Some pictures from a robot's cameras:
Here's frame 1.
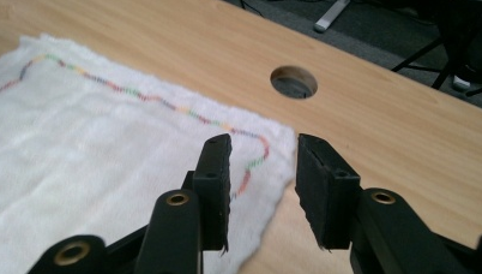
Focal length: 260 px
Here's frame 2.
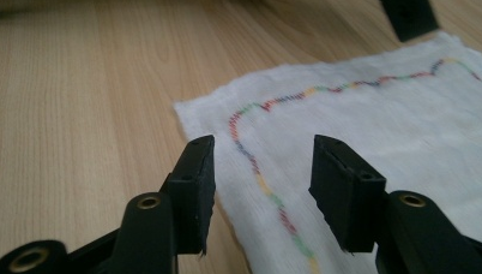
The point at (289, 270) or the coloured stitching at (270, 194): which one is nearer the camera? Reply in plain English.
Weighing the point at (289, 270) against the coloured stitching at (270, 194) for camera distance, the nearer is the point at (289, 270).
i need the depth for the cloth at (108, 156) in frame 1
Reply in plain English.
The cloth at (108, 156) in frame 1 lies at roughly 20.2 cm from the camera.
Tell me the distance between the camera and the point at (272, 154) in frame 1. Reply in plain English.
From where the picture was taken, the point at (272, 154) in frame 1 is about 21.8 cm away.
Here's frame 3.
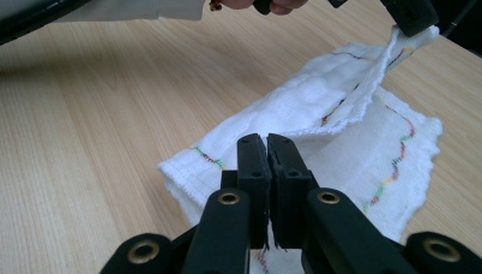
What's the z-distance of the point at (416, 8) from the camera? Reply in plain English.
The distance from the camera to the point at (416, 8) is 20.4 cm.
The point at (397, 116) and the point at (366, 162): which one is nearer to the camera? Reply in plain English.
For the point at (397, 116) versus the point at (366, 162), closer to the camera is the point at (366, 162).
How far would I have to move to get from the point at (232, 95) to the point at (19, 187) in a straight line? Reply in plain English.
A straight line from the point at (232, 95) to the point at (19, 187) would be 18.4 cm long.
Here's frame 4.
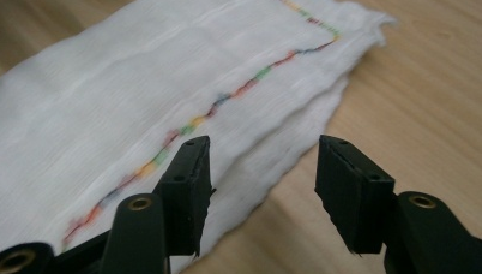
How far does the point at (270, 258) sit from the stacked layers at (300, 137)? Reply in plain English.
The real-world distance between the stacked layers at (300, 137) and the point at (270, 258) is approximately 6.3 cm.
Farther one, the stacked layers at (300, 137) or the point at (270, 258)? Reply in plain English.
Comparing how far the stacked layers at (300, 137) and the point at (270, 258) are from the camera, the farther is the stacked layers at (300, 137).
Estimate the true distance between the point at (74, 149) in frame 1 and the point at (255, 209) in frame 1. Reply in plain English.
From the point at (74, 149) in frame 1 to the point at (255, 209) in frame 1 it is 14.7 cm.
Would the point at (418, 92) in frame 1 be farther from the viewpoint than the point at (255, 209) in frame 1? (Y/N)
Y
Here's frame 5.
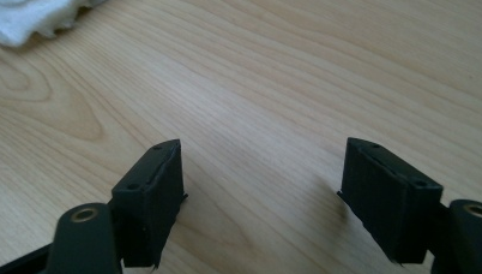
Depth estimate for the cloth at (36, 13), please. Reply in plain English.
From where the picture was taken, the cloth at (36, 13) is about 13.6 cm away.
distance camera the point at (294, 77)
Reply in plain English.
The camera is separated from the point at (294, 77) by 14.1 cm.
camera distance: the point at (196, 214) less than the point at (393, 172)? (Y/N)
N
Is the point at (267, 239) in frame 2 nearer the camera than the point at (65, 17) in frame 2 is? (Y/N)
Y
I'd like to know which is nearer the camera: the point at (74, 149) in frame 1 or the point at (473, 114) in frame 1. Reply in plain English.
Between the point at (74, 149) in frame 1 and the point at (473, 114) in frame 1, the one that comes first in depth is the point at (74, 149) in frame 1.
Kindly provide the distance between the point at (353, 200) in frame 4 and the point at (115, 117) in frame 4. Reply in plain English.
The distance separating the point at (353, 200) in frame 4 and the point at (115, 117) in frame 4 is roughly 11.9 cm.
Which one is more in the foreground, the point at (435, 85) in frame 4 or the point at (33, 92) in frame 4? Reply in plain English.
The nearer to the camera, of the point at (435, 85) in frame 4 and the point at (33, 92) in frame 4, is the point at (33, 92) in frame 4.
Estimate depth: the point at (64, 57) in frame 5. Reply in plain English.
The camera is separated from the point at (64, 57) in frame 5 by 14.0 cm.
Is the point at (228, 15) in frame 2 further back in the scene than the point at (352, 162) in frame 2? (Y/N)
Y
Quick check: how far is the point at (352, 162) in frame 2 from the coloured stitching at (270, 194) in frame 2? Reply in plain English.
A straight line from the point at (352, 162) in frame 2 to the coloured stitching at (270, 194) in frame 2 would be 7.6 cm long.
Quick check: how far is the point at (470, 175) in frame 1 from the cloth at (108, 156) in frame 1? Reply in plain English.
From the point at (470, 175) in frame 1 to the cloth at (108, 156) in frame 1 it is 30.7 cm.
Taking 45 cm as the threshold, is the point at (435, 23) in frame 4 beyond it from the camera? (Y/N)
N
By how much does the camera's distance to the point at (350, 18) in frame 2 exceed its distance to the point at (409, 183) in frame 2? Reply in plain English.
Measured from the camera, the point at (350, 18) in frame 2 sits behind the point at (409, 183) in frame 2 by 9.0 cm.
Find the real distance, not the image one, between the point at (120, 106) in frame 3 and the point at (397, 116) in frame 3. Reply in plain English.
The point at (120, 106) in frame 3 and the point at (397, 116) in frame 3 sit about 27.9 cm from each other.
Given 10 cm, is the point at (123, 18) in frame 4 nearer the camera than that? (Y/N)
N
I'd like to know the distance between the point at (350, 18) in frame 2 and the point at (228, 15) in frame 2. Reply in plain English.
The distance of the point at (350, 18) in frame 2 from the point at (228, 15) in frame 2 is about 11.8 cm.
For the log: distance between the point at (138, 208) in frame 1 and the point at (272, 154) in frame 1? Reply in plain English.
The 3D distance between the point at (138, 208) in frame 1 and the point at (272, 154) in frame 1 comes to 11.0 cm.
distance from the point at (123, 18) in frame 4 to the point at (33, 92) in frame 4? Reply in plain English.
The distance from the point at (123, 18) in frame 4 to the point at (33, 92) in frame 4 is 7.1 cm.
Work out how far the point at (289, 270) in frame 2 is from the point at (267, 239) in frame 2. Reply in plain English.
The straight-line distance between the point at (289, 270) in frame 2 and the point at (267, 239) in frame 2 is 1.7 cm.
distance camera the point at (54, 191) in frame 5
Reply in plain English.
The point at (54, 191) in frame 5 appears at a camera distance of 10.4 cm.
